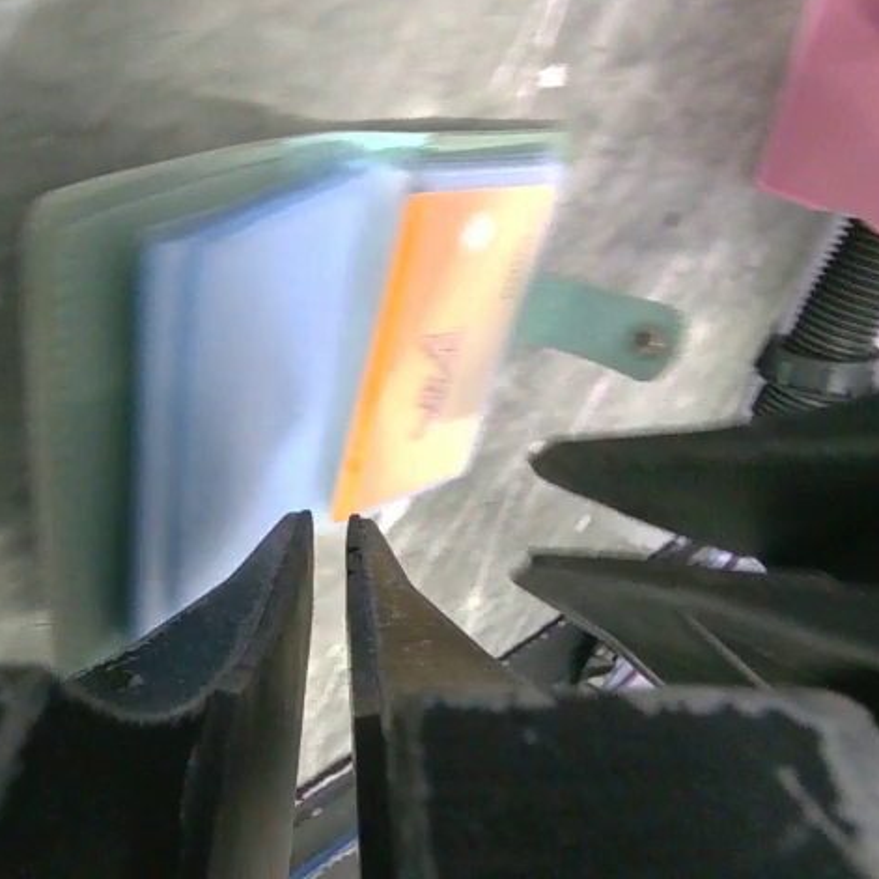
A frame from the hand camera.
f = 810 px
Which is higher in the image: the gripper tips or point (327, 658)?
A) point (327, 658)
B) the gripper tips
B)
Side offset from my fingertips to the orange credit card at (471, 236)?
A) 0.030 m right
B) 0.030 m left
A)
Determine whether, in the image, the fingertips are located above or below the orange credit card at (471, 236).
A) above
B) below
B)
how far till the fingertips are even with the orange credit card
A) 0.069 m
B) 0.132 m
A)
